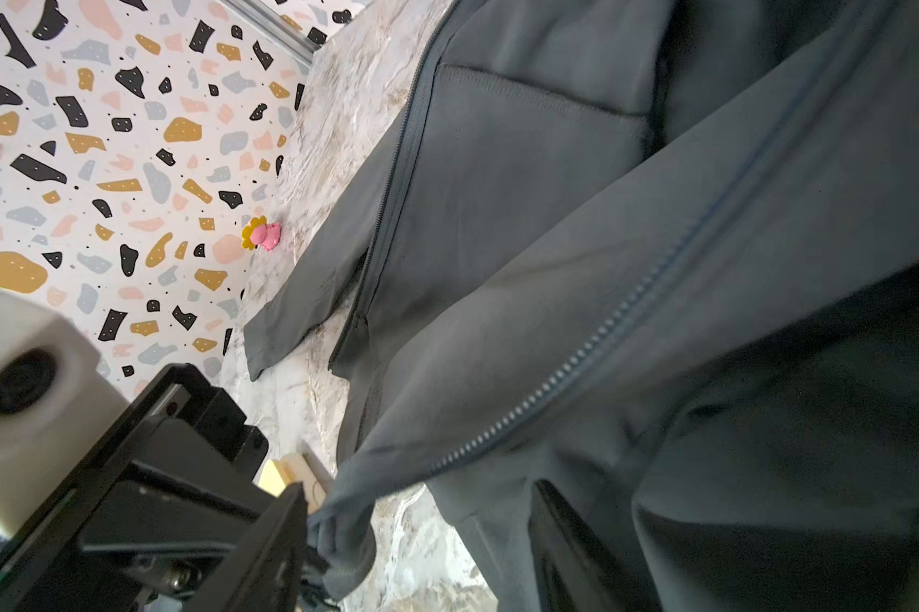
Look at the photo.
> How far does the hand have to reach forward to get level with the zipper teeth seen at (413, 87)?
Estimated 20.8 centimetres.
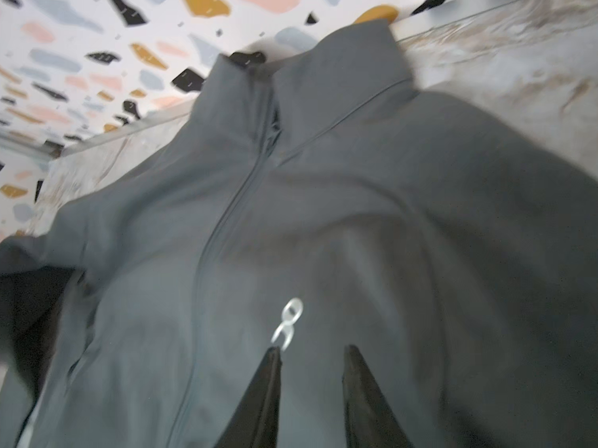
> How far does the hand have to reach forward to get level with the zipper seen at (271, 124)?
Estimated 17.4 centimetres.
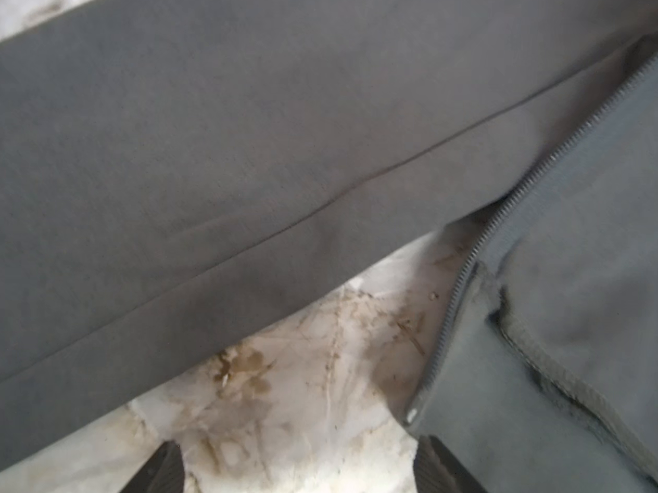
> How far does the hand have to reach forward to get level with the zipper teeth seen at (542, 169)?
Estimated 7.8 centimetres.
